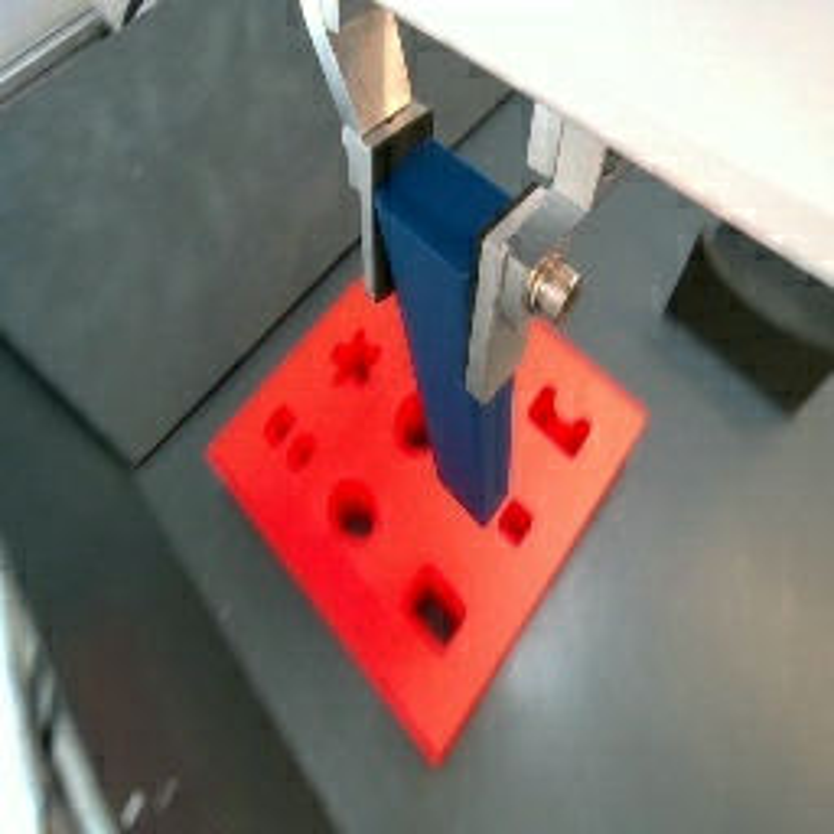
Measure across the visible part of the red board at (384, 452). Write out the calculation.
True span ≈ 22.6 cm
Edges: (283, 366), (542, 588)
Span in pixels = √((542 - 283)² + (588 - 366)²) = 341 px
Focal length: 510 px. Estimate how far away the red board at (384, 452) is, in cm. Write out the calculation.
Distance = focal length × true span / span in pixels = 510 × 22.6 / 341 = 33.8 cm
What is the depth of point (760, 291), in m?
0.442
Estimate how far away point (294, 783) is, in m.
0.323
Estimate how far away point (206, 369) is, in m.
0.443
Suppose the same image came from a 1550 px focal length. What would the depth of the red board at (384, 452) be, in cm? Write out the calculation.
Distance = focal length × true span / span in pixels = 1550 × 22.6 / 341 = 102.7 cm
